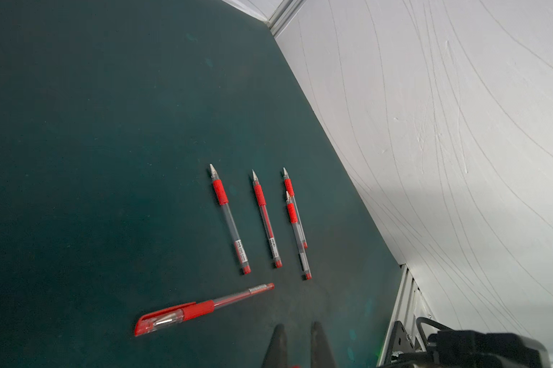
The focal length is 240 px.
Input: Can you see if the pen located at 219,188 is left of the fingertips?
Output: Yep.
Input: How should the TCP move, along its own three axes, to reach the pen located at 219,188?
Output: Left: 9.4 cm, then down: 2.8 cm, then forward: 20.9 cm.
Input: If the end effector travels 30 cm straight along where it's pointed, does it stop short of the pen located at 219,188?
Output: Nope.
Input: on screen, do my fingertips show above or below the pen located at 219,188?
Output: Below.
